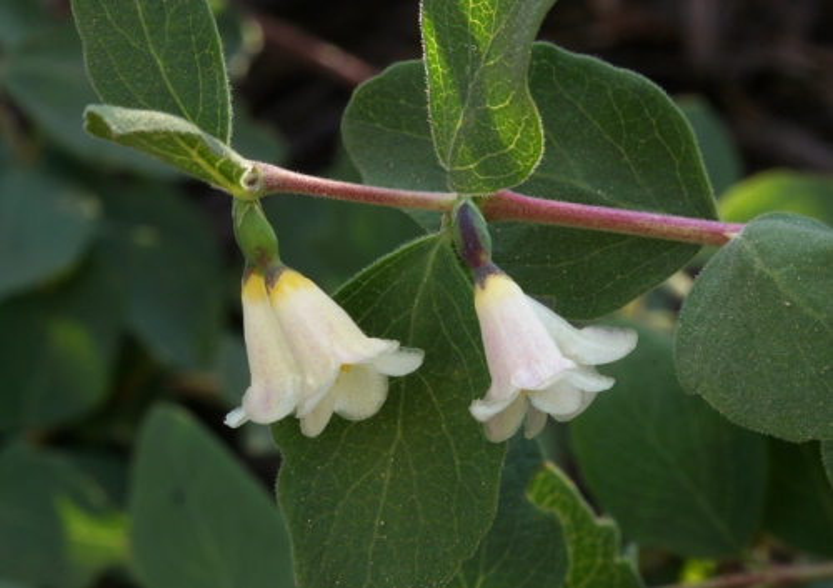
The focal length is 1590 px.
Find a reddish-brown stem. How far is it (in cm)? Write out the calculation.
Location: (512, 207)
Edge pixels: (262, 180), (735, 234)
Span in pixels = √((735 - 262)² + (234 - 180)²) = 476 px
True span ≈ 3.3 cm
Distance = focal length × true span / span in pixels = 1590 × 3.3 / 476 = 11.0 cm
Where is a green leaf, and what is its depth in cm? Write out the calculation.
Location: (558, 175)
Edge pixels: (349, 109), (715, 215)
Span in pixels = √((715 - 349)² + (215 - 109)²) = 381 px
True span ≈ 2.8 cm
Distance = focal length × true span / span in pixels = 1590 × 2.8 / 381 = 11.7 cm
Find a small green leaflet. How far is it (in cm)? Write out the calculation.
Location: (172, 145)
Edge pixels: (87, 109), (257, 179)
Span in pixels = √((257 - 87)² + (179 - 109)²) = 184 px
True span ≈ 1.1 cm
Distance = focal length × true span / span in pixels = 1590 × 1.1 / 184 = 9.5 cm
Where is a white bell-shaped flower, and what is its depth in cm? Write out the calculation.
Location: (537, 360)
Edge pixels: (475, 285), (582, 410)
Span in pixels = √((582 - 475)² + (410 - 285)²) = 165 px
True span ≈ 1.1 cm
Distance = focal length × true span / span in pixels = 1590 × 1.1 / 165 = 10.6 cm
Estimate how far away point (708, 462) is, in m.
0.149
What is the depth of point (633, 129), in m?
0.118
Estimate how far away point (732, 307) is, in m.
0.108
